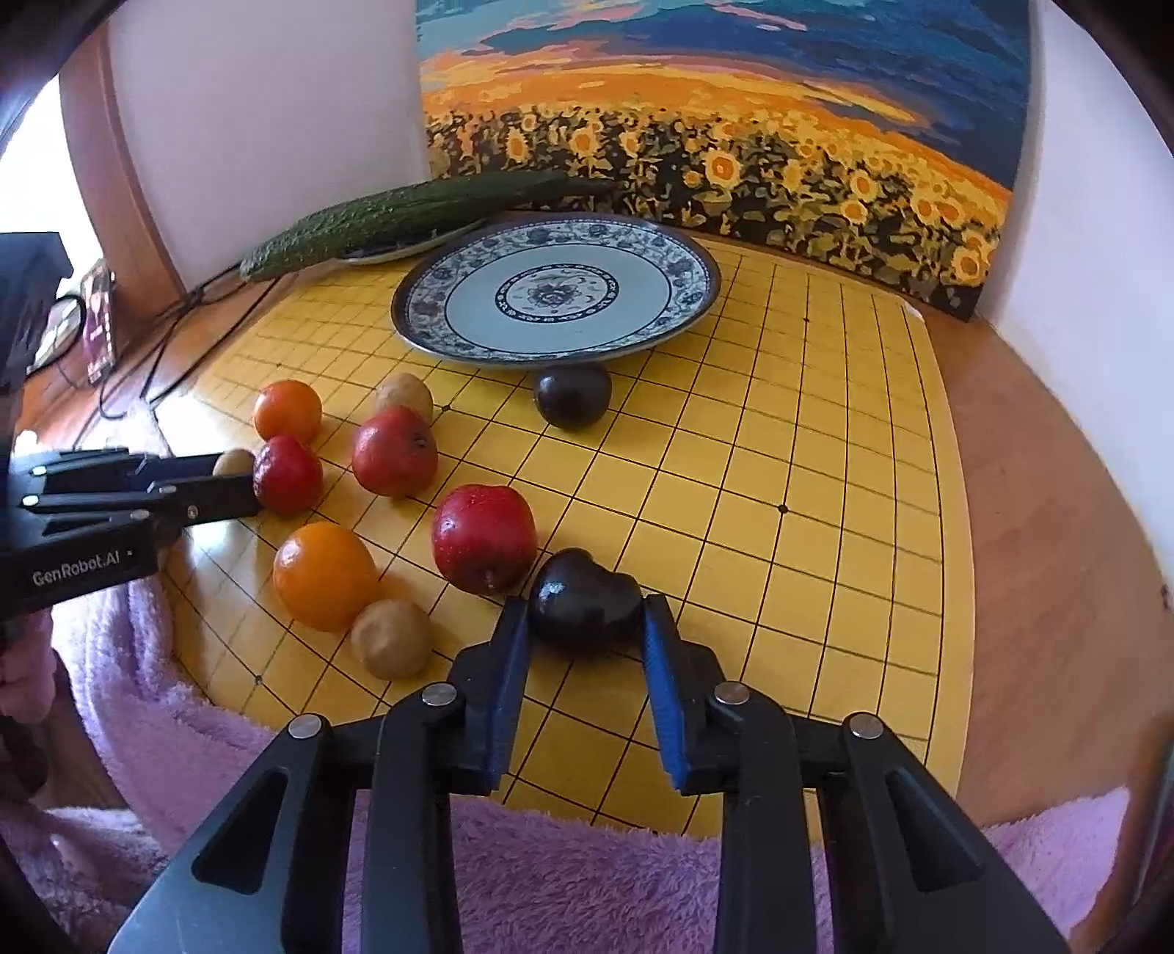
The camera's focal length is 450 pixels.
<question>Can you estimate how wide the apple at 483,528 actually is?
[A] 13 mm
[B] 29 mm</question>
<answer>[B]</answer>
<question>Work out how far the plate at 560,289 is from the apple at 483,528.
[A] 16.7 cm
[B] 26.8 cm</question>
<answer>[A]</answer>
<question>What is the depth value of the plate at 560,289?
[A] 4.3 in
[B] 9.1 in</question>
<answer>[B]</answer>
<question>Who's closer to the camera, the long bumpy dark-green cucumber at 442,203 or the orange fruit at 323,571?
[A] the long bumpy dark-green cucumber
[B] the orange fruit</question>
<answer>[B]</answer>
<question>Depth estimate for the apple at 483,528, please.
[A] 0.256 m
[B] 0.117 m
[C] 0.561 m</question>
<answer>[B]</answer>
